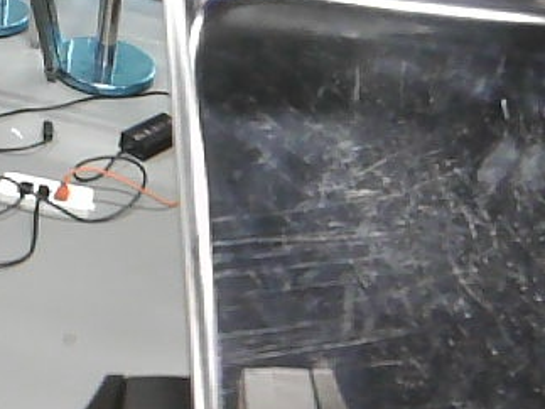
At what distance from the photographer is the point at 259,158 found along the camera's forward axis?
0.18m

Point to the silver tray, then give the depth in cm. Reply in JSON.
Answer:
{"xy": [476, 256], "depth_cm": 19.2}

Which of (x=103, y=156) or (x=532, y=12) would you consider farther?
(x=103, y=156)

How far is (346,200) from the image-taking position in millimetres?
184

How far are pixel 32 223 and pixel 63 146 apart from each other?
1.214 feet

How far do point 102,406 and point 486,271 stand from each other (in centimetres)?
11.3

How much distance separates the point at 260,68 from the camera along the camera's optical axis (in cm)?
19.0

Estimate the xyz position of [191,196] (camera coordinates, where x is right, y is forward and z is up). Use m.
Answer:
(-0.014, 0.142, 0.001)

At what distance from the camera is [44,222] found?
1904mm

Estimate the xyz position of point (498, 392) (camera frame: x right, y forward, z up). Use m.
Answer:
(0.047, 0.181, -0.039)

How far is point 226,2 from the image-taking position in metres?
0.20

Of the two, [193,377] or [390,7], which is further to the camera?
[390,7]

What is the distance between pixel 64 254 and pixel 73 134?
522 mm

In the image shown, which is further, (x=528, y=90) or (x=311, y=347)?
(x=528, y=90)

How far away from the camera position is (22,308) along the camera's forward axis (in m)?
1.66

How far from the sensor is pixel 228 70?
0.19m

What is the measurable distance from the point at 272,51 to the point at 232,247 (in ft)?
0.16

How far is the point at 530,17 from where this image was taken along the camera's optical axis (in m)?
0.22
